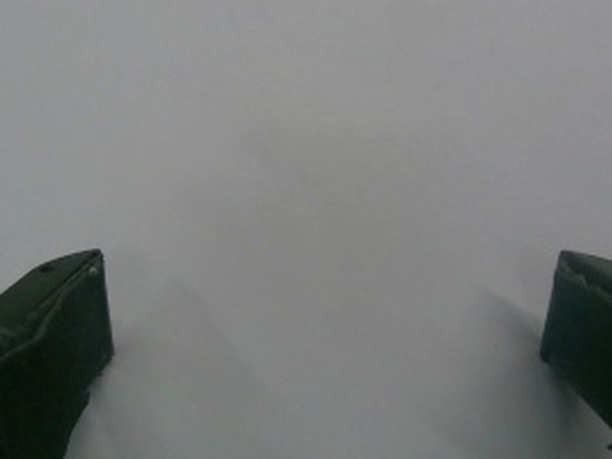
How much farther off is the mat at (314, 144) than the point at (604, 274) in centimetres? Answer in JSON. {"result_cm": 5.6}
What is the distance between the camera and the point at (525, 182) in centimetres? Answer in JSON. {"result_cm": 12.8}
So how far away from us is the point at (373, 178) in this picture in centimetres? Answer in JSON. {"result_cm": 12.7}
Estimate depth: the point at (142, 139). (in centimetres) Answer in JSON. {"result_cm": 13.3}
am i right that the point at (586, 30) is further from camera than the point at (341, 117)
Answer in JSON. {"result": true}
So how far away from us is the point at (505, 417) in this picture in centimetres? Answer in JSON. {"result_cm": 9.6}
